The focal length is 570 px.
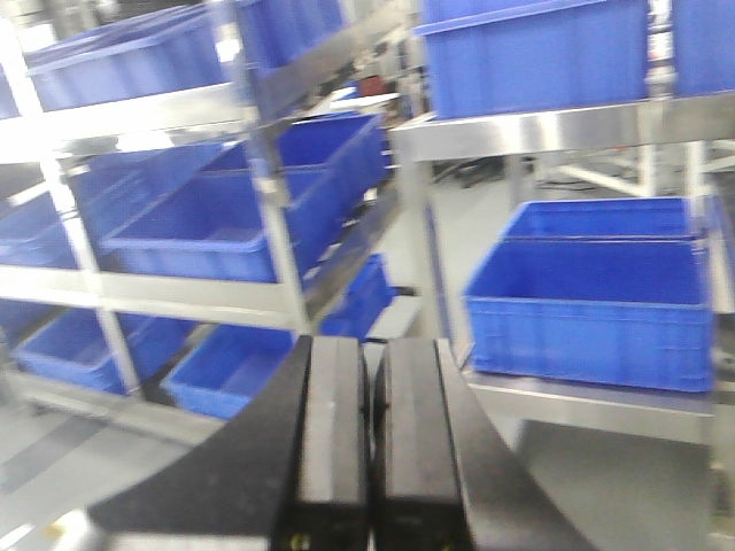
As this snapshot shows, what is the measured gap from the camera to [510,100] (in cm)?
90.1

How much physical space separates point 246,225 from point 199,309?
333 mm

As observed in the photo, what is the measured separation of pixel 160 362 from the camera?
1.802 meters

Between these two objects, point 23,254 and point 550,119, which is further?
point 23,254

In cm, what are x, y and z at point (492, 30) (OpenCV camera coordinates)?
(20.7, -33.5, 87.2)

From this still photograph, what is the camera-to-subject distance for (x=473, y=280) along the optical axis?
1139 mm

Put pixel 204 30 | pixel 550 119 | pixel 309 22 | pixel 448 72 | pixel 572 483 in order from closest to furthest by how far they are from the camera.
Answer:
pixel 550 119
pixel 448 72
pixel 204 30
pixel 572 483
pixel 309 22

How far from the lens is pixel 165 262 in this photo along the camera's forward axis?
1.321m

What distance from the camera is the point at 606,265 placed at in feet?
4.249

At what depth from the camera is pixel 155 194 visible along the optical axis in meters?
1.863

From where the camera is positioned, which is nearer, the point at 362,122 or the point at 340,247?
the point at 340,247

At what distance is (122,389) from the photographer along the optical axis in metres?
1.667

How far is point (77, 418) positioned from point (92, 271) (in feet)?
2.385

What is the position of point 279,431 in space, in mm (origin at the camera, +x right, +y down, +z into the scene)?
(-11, 27, 83)

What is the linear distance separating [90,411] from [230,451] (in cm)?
193.4

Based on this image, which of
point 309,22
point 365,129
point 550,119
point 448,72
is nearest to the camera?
point 550,119

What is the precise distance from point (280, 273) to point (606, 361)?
2.072 ft

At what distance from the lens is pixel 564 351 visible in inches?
41.25

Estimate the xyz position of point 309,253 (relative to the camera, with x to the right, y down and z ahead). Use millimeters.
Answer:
(-106, 7, 1287)

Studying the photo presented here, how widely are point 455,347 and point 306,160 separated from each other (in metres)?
0.917

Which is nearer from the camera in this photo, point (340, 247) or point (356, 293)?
point (340, 247)

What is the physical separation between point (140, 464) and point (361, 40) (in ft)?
4.293

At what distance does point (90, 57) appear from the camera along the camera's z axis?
1.147 meters
